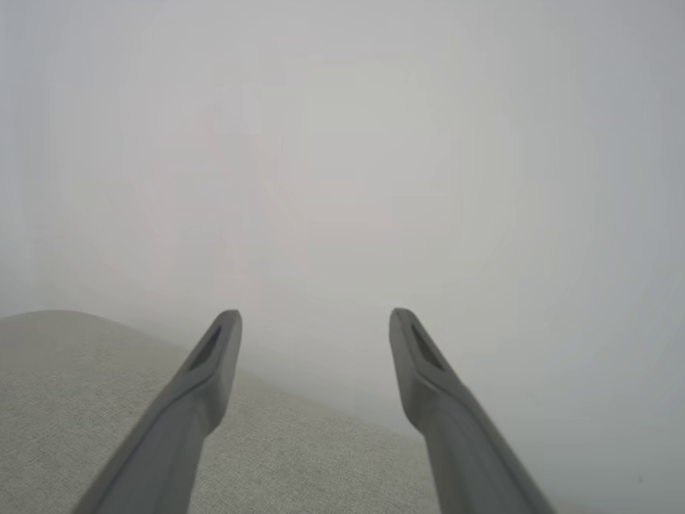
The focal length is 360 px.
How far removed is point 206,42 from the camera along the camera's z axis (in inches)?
20.44

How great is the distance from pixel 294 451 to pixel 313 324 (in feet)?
0.711

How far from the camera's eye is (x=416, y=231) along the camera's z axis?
47.7 centimetres

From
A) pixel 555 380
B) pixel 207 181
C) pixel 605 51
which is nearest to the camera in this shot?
pixel 605 51

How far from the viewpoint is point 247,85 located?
0.511 meters

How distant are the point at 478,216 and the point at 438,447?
414mm

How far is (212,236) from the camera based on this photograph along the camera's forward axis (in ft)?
1.893

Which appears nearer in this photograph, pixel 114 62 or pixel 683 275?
pixel 683 275

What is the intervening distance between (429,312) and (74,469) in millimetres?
407

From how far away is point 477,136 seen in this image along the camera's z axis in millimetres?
437

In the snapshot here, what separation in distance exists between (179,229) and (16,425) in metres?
0.354

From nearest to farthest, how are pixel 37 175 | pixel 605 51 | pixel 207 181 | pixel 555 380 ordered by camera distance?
pixel 605 51, pixel 555 380, pixel 207 181, pixel 37 175

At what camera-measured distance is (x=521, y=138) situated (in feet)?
1.393

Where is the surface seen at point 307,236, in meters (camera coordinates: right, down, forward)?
(-0.050, -0.029, 0.525)

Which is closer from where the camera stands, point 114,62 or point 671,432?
point 671,432

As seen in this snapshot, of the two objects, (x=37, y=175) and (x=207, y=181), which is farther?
(x=37, y=175)

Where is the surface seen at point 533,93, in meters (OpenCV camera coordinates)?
(0.206, -0.176, 0.413)

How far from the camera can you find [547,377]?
462mm

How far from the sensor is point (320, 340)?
54.9cm

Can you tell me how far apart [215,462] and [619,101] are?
52.5 cm

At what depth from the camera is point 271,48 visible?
49.2 centimetres

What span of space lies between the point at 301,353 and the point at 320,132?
1.067ft

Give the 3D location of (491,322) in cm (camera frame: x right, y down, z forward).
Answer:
(18.1, 8.0, 47.0)
